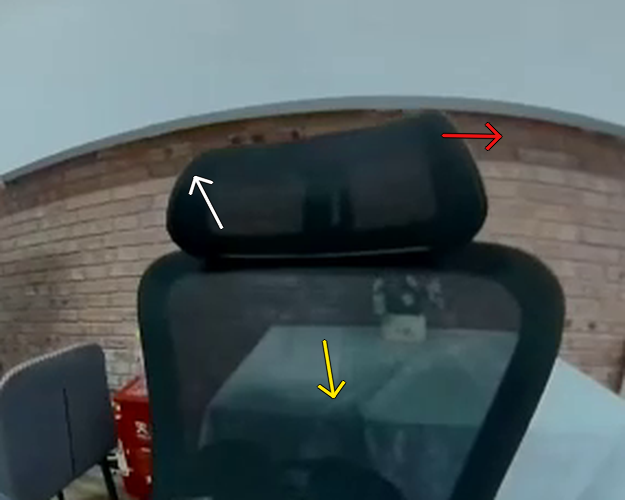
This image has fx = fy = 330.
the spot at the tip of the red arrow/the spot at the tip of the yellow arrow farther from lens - The spot at the tip of the red arrow.
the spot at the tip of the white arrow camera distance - 40.2 centimeters.
